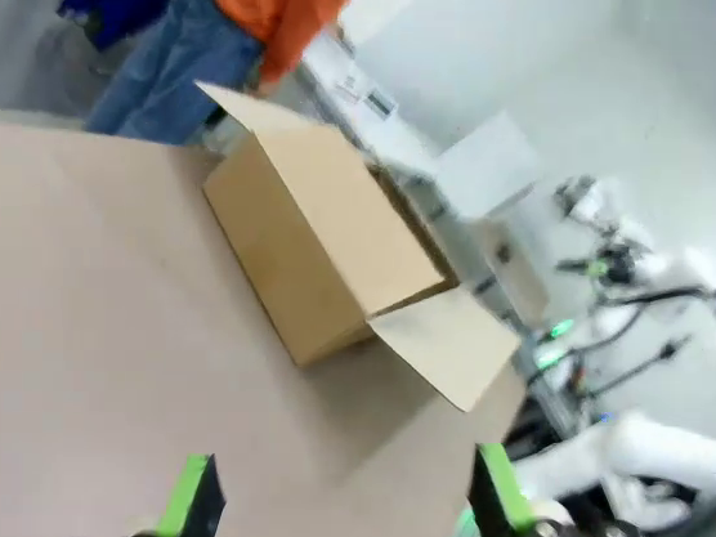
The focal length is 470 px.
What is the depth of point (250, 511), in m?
0.365
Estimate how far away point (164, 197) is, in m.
0.487
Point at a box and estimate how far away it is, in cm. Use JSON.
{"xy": [340, 273], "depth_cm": 45.0}
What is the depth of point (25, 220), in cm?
34.1
